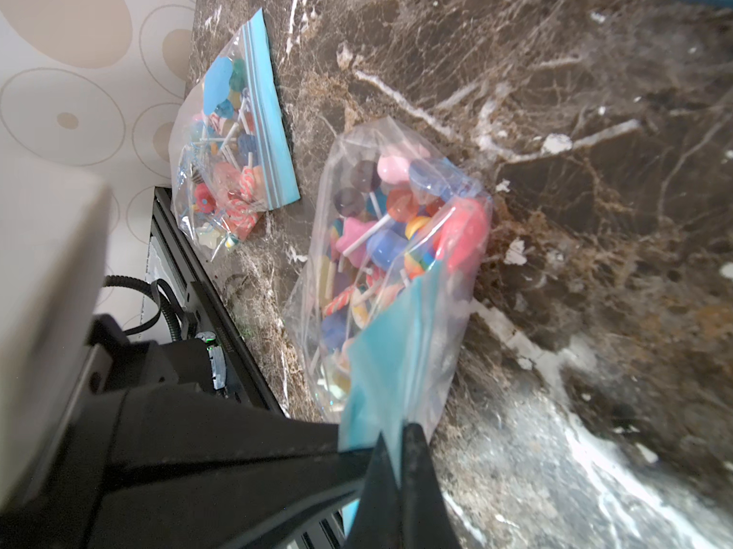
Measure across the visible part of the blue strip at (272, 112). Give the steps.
Real size ~ 15.4 cm
Endpoints: (260, 9), (284, 204)
Size in the image = sqrt((284 - 260)**2 + (204 - 9)**2) = 196 px
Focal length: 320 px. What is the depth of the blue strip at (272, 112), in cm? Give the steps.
Depth = focal length * real size / size in the image = 320 * 15.4 / 196 = 25.1 cm
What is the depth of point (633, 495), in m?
0.103
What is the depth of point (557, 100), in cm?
11.5
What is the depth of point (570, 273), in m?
0.113
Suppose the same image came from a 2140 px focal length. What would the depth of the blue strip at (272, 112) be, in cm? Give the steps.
Depth = focal length * real size / size in the image = 2140 * 15.4 / 196 = 168.1 cm
